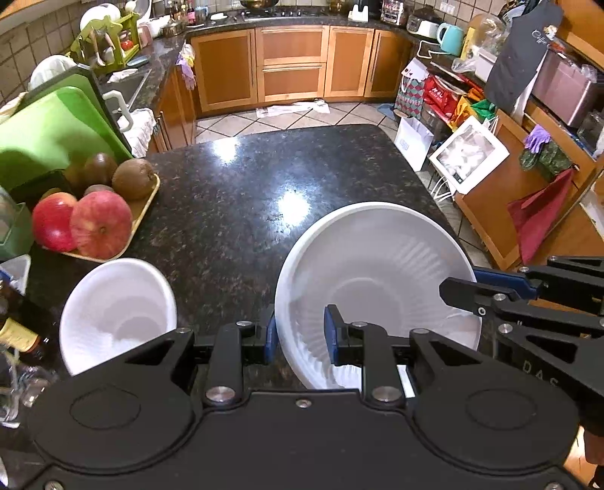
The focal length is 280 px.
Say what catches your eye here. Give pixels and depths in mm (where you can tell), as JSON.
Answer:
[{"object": "dark bottle", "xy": [19, 324]}, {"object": "yellow tray", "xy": [142, 211], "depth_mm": 313}, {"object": "black granite counter", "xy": [234, 204], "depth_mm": 338}, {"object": "smaller white bowl", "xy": [113, 313], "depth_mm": 232}, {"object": "large white ribbed bowl", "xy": [378, 279], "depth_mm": 184}]

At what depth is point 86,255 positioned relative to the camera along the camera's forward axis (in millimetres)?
244

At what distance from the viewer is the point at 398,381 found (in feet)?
0.211

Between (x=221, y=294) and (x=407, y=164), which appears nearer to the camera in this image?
(x=221, y=294)

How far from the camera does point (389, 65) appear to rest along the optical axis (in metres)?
2.057

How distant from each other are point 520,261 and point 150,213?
159.8 centimetres

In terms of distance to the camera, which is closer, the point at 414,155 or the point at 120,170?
the point at 120,170

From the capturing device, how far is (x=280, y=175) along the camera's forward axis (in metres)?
0.369

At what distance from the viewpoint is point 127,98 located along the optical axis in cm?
82.6

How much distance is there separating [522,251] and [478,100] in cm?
86.6

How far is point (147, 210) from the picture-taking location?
327 mm

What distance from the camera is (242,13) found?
5.586ft

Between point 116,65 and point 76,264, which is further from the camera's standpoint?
point 116,65

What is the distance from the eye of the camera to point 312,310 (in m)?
0.166

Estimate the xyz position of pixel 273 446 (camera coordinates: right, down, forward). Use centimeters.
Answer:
(-0.6, 4.0, 4.5)

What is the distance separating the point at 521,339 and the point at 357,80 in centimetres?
261.4

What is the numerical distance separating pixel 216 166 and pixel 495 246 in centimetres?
155.8

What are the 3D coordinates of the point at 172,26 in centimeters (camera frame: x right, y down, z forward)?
(-95.2, -157.7, 138.1)
